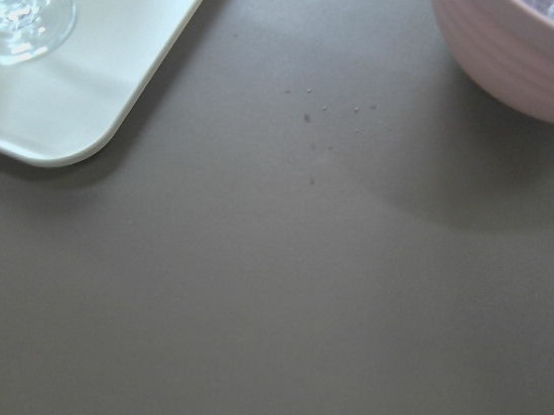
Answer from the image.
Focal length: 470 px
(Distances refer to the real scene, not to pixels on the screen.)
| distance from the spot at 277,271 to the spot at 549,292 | 5.7 in |
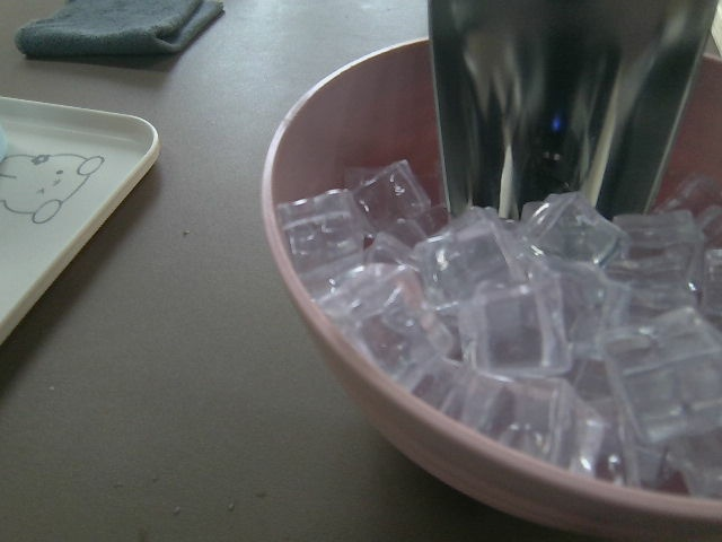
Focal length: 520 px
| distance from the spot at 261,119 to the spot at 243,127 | 0.5 in |
